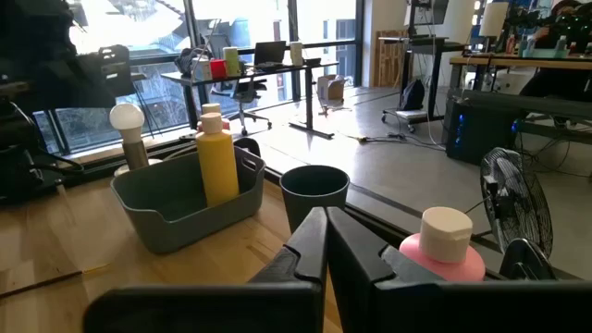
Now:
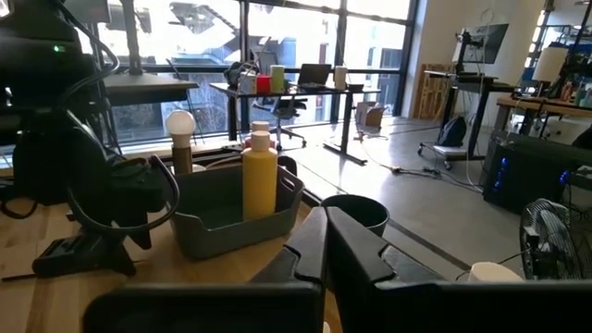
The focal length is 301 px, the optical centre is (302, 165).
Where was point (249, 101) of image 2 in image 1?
[206, 88]
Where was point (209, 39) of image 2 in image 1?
[154, 27]
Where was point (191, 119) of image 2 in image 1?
[139, 111]
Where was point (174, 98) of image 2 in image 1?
[122, 93]
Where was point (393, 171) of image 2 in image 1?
[360, 141]
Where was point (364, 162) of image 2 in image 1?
[331, 135]
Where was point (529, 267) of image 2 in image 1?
[491, 212]
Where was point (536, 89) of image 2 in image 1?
[483, 45]
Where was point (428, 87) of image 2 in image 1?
[385, 54]
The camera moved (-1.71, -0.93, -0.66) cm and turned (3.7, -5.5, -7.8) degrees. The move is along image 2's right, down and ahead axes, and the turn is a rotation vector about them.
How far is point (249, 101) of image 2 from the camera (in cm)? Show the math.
Same point in image 1: (206, 88)
Lens distortion: small
Without the rotation = (206, 88) rotated by (-3.7, 5.5, 7.8) degrees = (248, 100)
Shift in x = 248 − 249 = -1 px, too small to triangulate
Depth by eye ≈ 356.4 cm
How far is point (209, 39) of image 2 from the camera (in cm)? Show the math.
Same point in image 1: (154, 27)
Lens distortion: small
Without the rotation = (154, 27) rotated by (-3.7, 5.5, 7.8) degrees = (209, 39)
Shift in x = 209 − 209 = 0 px, too small to triangulate
Depth by eye ≈ 333.9 cm
